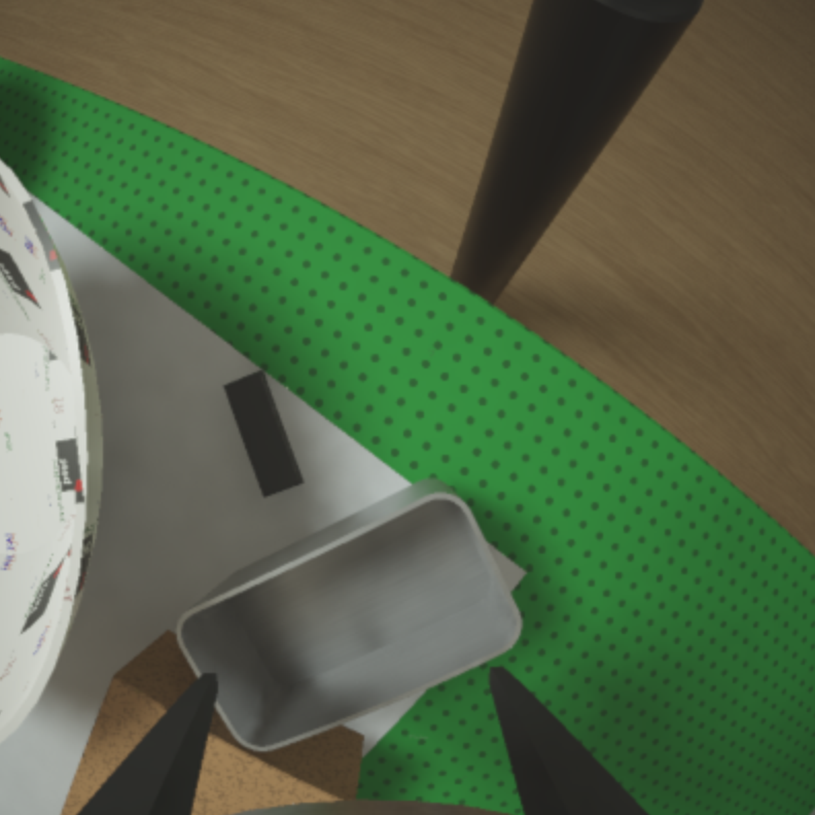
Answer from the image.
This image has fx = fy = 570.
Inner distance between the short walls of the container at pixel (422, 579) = 4.2 inches
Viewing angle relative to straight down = 3 deg
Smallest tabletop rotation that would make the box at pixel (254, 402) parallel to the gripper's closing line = 71 deg
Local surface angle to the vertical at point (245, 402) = 90 deg
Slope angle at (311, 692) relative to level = 90 deg
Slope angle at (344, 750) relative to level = 90 deg
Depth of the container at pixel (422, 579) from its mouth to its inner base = 2.2 inches
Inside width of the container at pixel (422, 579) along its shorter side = 2.2 inches
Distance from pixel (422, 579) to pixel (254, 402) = 4.0 inches
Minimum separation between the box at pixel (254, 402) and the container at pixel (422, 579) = 0.8 inches
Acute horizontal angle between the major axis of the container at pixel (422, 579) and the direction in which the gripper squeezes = 26 deg
